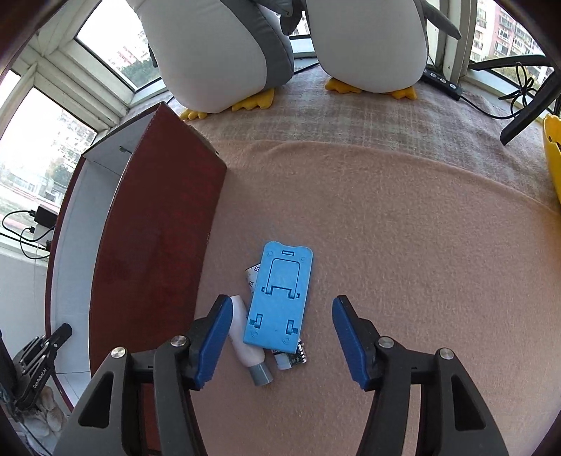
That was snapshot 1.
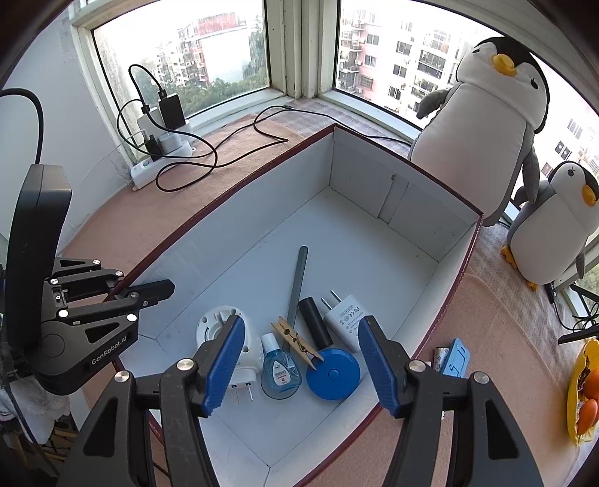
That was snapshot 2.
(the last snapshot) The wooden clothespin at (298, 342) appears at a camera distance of 19.7 cm.
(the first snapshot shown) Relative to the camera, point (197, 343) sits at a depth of 7.4 cm.
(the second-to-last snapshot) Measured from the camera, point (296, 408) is 13.4 cm away.
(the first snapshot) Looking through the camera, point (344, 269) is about 15.2 cm away.
